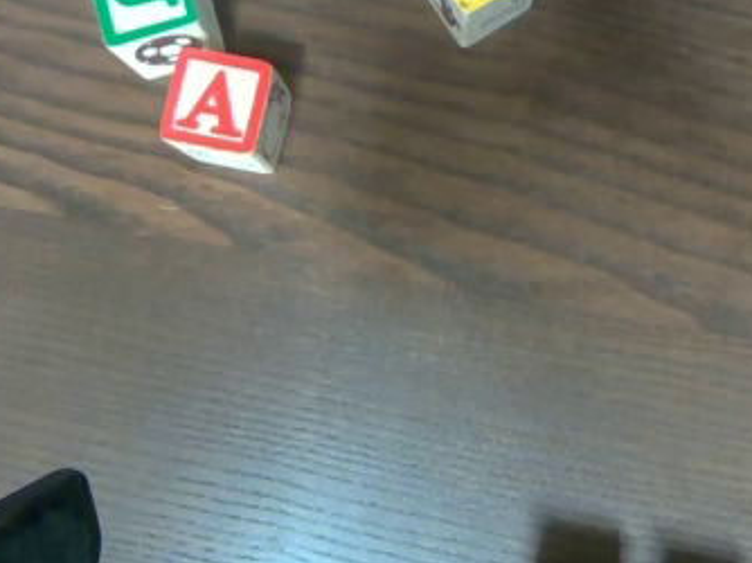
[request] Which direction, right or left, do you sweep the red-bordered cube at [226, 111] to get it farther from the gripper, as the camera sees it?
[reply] left
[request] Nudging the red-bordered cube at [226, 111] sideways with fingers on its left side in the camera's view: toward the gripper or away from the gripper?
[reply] toward the gripper
